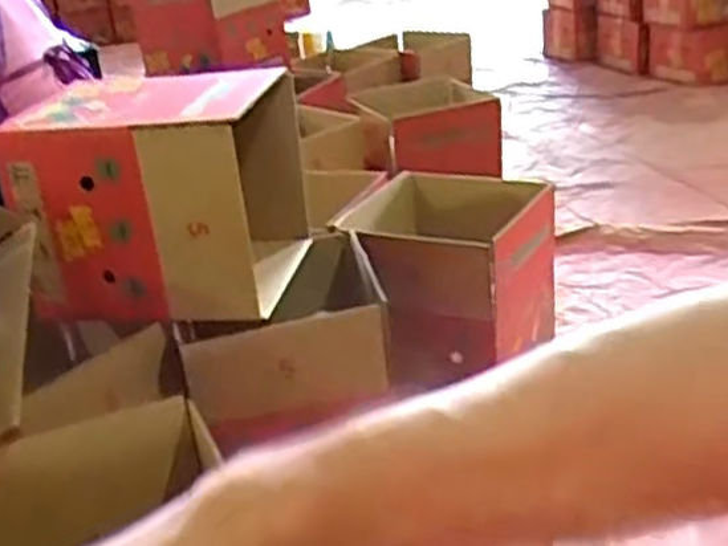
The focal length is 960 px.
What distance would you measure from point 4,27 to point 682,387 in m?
1.532

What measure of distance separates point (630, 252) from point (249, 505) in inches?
81.98

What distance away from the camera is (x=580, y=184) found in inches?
109.42

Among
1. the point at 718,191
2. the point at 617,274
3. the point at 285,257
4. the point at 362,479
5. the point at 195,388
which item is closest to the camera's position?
the point at 362,479

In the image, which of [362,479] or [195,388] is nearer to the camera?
[362,479]

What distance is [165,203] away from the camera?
113.9 centimetres

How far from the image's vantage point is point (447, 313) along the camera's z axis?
1.469 m

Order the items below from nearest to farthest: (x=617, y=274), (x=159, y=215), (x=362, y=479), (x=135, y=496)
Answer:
(x=362, y=479) < (x=135, y=496) < (x=159, y=215) < (x=617, y=274)

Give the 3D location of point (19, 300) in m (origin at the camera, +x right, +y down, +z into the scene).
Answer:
(-0.373, 0.029, 1.038)

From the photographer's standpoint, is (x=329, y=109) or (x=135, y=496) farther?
(x=329, y=109)

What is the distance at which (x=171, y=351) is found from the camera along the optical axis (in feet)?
3.874

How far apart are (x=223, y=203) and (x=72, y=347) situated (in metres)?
0.409

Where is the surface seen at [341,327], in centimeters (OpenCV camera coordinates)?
(-2.9, 7.0, 122.7)

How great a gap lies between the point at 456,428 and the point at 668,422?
7.6 centimetres

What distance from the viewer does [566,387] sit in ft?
1.119

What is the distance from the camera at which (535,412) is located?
0.333 meters

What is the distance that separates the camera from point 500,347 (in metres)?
1.536

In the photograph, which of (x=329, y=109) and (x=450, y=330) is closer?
(x=450, y=330)

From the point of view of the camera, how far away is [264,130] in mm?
1329

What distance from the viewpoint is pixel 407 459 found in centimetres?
31.0

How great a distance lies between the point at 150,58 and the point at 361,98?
0.532 metres

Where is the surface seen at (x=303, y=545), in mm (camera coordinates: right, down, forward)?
(-19, 85, 299)

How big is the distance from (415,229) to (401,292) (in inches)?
4.35
